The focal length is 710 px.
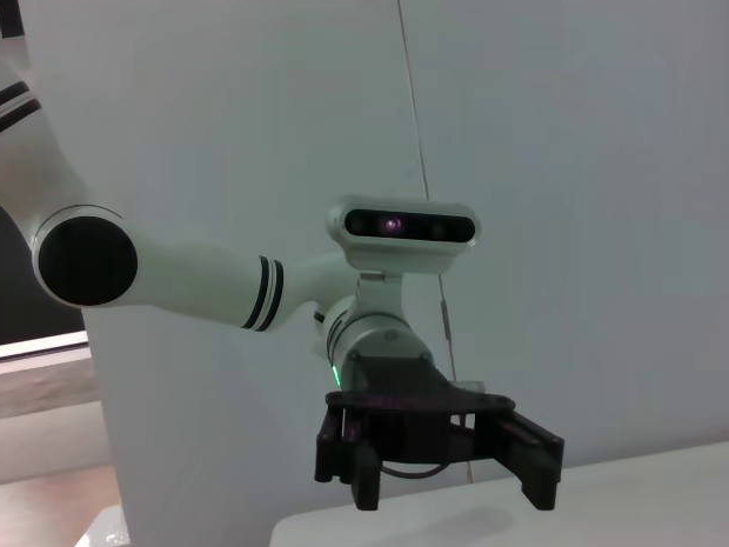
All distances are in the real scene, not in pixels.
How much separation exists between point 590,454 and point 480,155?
14.29 inches

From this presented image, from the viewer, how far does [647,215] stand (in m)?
0.804

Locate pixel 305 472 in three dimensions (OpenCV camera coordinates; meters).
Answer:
(-0.067, 0.224, 0.804)

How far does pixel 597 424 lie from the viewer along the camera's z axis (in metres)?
0.814

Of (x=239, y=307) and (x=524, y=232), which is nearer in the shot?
(x=239, y=307)

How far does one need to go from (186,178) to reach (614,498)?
1.847 feet

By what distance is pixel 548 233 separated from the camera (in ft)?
2.622

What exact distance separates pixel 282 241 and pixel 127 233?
0.336 metres

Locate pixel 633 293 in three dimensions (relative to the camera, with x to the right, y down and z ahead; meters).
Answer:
(0.304, 0.023, 0.808)

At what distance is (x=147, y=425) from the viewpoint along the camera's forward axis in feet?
2.590

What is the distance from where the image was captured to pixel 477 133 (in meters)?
0.790

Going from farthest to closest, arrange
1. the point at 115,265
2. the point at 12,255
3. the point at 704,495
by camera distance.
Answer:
1. the point at 12,255
2. the point at 704,495
3. the point at 115,265

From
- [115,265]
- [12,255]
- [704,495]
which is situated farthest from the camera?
[12,255]

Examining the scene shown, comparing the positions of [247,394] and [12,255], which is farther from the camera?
[12,255]

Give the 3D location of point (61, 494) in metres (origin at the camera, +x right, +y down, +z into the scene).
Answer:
(-1.470, 1.075, 3.497)

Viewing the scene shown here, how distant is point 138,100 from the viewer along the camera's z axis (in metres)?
0.790

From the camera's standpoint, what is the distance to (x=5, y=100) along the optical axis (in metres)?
0.431

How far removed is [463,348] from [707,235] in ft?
0.995

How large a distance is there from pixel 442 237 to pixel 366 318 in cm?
8.3

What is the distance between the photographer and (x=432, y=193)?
2.601 ft

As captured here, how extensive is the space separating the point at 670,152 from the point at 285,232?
44.1cm

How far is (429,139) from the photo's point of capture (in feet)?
2.592

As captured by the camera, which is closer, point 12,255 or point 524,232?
point 524,232
